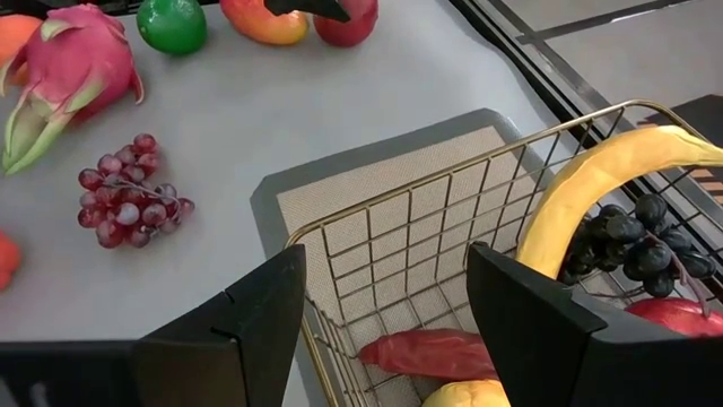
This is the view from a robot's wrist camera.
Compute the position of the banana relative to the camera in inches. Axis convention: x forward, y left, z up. (9.7, -6.7, 0.5)
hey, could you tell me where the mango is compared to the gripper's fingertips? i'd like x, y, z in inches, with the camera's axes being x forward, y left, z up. (12.6, 4.7, 9.2)
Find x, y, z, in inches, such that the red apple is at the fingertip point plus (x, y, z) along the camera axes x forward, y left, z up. (4.7, -7.6, -2.2)
